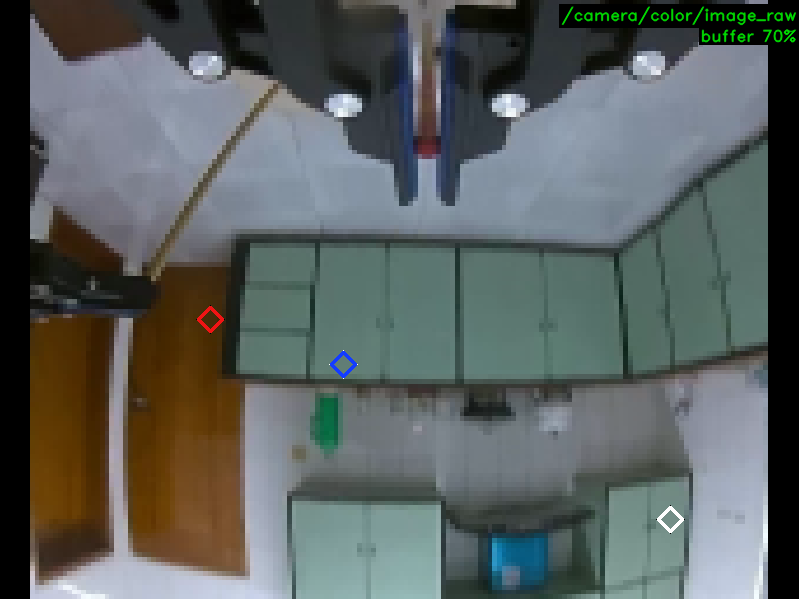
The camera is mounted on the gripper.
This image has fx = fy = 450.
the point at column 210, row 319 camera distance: 8.9 feet
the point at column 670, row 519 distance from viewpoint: 6.7 feet
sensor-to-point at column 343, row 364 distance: 6.9 feet
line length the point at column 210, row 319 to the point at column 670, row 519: 10.3 feet
